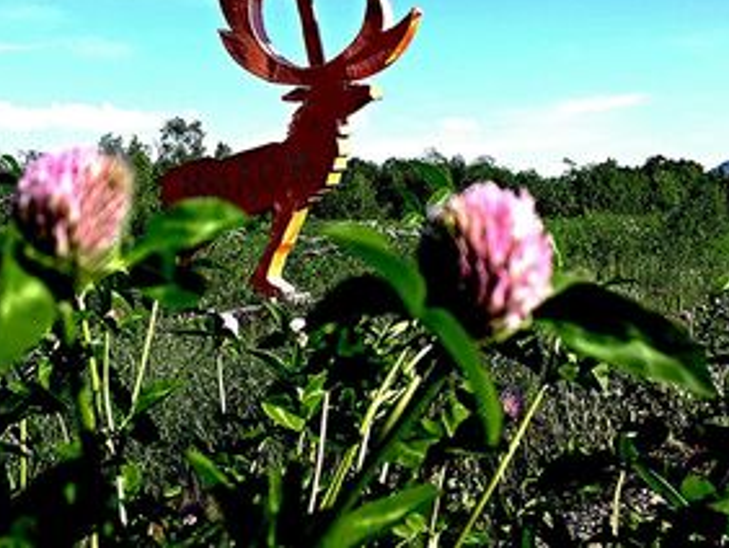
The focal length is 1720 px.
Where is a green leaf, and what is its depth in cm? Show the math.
Location: (626, 337)
Endpoints: (546, 301), (712, 378)
Size in the image = √((712 − 546)² + (378 − 301)²) = 183 px
True size ≈ 3.1 cm
Depth = focal length × true size ÷ size in the image = 1720 × 3.1 ÷ 183 = 29.1 cm
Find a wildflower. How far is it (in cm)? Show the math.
Location: (487, 259)
Endpoints: (474, 184), (502, 337)
Size in the image = √((502 − 474)² + (337 − 184)²) = 156 px
True size ≈ 2.6 cm
Depth = focal length × true size ÷ size in the image = 1720 × 2.6 ÷ 156 = 28.7 cm
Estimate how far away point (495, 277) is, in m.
0.29
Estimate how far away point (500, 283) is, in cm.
29.2
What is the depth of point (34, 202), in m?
0.29
